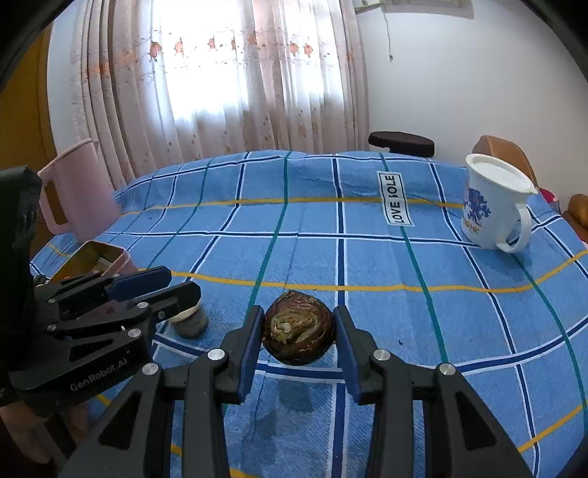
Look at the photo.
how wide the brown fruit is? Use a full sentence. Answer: The brown fruit is approximately 36 millimeters in width.
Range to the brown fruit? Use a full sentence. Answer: The depth of the brown fruit is 101 millimeters.
